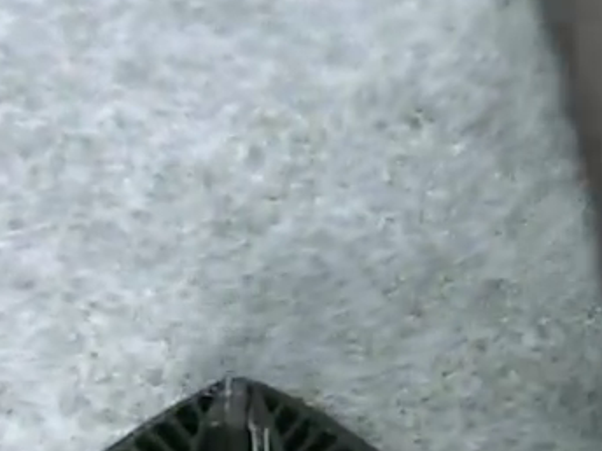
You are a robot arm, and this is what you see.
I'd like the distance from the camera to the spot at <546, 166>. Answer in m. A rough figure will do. 0.11m
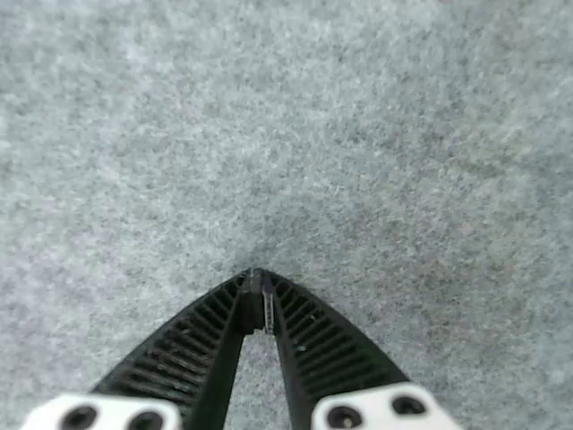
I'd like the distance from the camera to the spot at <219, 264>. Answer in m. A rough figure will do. 0.12m
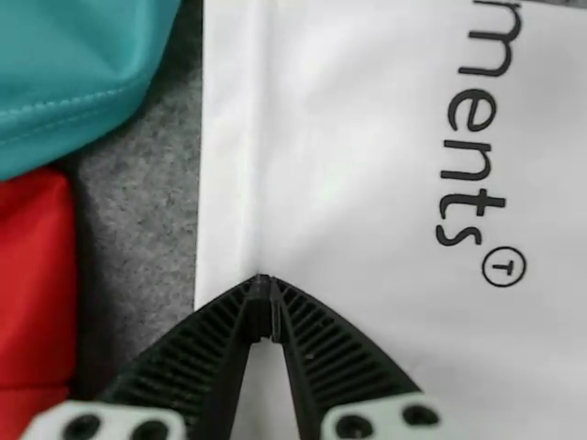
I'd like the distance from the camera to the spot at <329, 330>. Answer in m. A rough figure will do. 0.10m
